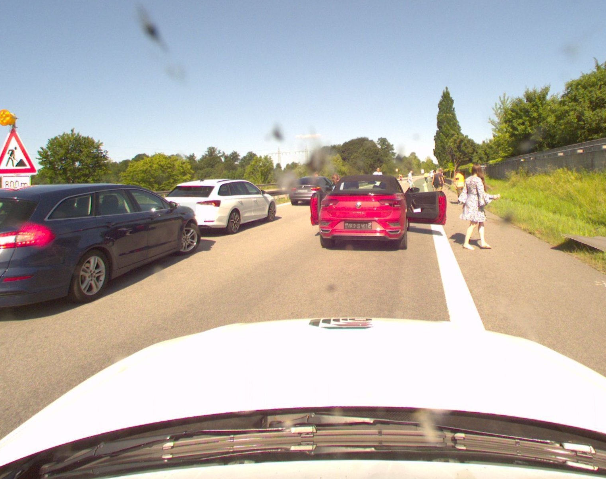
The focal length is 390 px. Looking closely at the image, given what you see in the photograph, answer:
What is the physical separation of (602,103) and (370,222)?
19.4 metres

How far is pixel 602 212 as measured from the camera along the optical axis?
1046 cm

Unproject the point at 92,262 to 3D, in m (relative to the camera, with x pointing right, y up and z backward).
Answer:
(-2.65, -0.25, -5.26)

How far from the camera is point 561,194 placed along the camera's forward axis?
51.2 feet

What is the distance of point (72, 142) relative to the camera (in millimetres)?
37299

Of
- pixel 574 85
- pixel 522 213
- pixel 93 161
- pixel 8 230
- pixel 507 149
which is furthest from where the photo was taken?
pixel 93 161

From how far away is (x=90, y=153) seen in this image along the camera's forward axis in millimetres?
37884

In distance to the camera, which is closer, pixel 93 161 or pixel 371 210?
pixel 371 210

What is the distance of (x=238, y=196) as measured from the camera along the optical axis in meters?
10.9

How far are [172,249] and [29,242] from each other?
313 centimetres

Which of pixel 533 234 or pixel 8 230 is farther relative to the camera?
pixel 533 234

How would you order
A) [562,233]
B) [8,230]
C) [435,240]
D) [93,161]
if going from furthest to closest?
[93,161], [435,240], [562,233], [8,230]

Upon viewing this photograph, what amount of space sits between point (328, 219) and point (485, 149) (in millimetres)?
46344

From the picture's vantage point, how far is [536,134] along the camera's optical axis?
2592 centimetres

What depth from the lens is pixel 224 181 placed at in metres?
10.6

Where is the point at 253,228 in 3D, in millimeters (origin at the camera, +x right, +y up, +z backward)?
(-1409, 363, -11642)

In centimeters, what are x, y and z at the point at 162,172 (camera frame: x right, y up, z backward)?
(-1728, 839, -4875)

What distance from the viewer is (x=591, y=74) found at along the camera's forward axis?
17.4 m

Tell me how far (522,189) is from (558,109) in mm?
4829

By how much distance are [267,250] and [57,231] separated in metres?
4.05

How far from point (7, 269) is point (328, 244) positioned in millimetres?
5046

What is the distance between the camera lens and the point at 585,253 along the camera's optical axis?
21.5 ft
